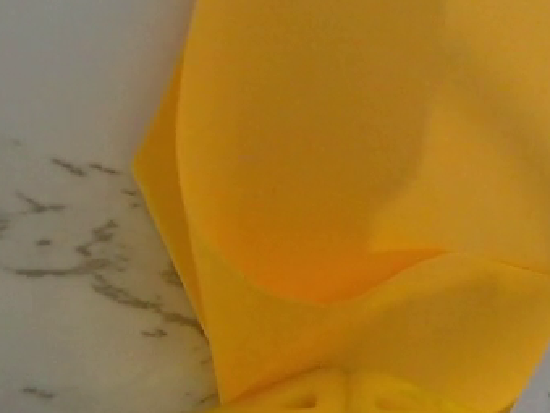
Question: how far away is the sheet at x=471, y=62 from the spot at pixel x=537, y=212
Measure in cm. Round it. Say it as you would aloud.
Answer: Four centimetres

Question: Compute the depth of the spot at pixel x=537, y=212 in camera coordinates. Measure in cm. Round it. Say it as you would aloud.
Answer: Ten centimetres

Question: is the sheet at x=471, y=62 further away than 16 centimetres from cam
Return a boolean.
Answer: False

